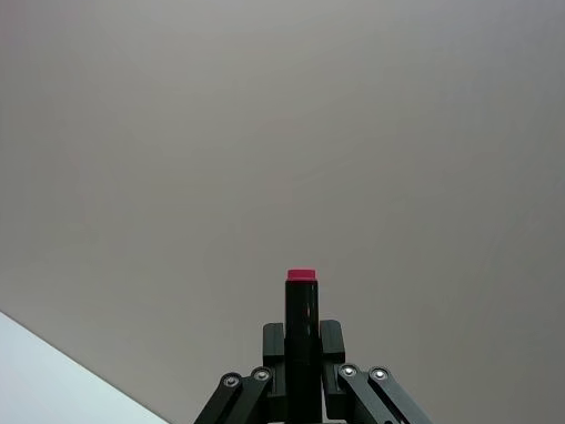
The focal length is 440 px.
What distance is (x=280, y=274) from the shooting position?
44.2 cm

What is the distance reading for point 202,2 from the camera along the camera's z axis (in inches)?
18.87

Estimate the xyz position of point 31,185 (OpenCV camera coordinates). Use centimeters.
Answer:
(-36.7, -3.8, 64.2)

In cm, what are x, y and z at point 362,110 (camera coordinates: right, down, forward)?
(7.3, -9.2, 39.5)

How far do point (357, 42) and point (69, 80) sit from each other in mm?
411

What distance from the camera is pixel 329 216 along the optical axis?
414 millimetres

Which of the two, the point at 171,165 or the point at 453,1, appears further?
the point at 171,165

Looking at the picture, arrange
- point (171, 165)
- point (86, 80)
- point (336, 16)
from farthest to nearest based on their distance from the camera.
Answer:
point (86, 80), point (171, 165), point (336, 16)

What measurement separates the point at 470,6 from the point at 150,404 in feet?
1.767

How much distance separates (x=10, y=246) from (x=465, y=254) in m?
0.649

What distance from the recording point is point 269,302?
0.448 meters

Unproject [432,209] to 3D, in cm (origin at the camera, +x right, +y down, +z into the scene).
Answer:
(12.7, -0.2, 36.8)

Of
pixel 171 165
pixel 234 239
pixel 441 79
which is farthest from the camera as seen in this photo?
pixel 171 165

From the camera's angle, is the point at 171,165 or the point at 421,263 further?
the point at 171,165

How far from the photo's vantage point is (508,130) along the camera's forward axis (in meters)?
0.337

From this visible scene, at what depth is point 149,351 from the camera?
531 millimetres

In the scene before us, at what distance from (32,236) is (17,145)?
140 mm

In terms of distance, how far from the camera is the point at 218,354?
48.1 cm

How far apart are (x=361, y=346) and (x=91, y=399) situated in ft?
1.111

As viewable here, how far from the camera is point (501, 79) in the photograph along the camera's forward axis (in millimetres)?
339

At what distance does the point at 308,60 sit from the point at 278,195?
0.443 ft

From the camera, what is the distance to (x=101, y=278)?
57.0 centimetres

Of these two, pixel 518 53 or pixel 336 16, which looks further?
pixel 336 16
